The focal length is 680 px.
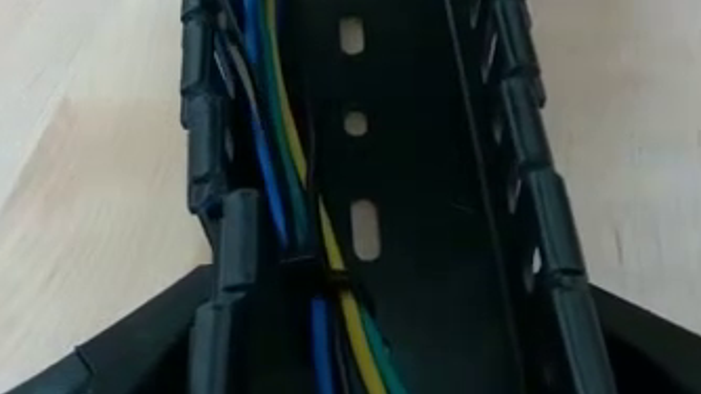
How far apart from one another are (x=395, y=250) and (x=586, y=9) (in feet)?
0.250

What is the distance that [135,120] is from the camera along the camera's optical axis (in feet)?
0.492

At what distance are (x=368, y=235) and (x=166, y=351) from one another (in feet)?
0.186

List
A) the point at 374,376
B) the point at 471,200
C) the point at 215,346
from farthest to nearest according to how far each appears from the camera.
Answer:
the point at 471,200
the point at 374,376
the point at 215,346

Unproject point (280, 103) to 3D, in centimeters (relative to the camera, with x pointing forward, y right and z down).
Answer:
(12.6, -1.3, -1.7)

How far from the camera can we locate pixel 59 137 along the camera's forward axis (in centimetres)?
15.0

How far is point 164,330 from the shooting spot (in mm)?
80

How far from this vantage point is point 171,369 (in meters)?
0.074

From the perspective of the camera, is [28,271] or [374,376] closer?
[374,376]

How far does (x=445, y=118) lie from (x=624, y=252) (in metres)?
0.041

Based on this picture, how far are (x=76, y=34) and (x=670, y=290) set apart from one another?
144 millimetres

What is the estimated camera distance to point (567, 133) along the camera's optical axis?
13.9cm

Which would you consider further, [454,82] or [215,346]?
[454,82]

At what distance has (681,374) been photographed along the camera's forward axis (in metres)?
0.071

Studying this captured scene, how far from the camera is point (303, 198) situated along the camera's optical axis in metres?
0.119

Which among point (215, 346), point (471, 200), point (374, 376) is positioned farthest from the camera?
point (471, 200)

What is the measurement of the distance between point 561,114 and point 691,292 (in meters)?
0.043

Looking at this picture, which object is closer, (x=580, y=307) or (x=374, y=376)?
(x=580, y=307)

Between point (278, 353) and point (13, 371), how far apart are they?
0.052 meters

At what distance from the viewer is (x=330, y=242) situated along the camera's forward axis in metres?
0.121

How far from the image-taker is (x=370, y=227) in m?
0.125

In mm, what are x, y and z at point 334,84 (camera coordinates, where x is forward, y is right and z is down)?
(142, -3, -24)

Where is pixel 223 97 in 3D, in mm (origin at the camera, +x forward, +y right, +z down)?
(108, -20, -16)
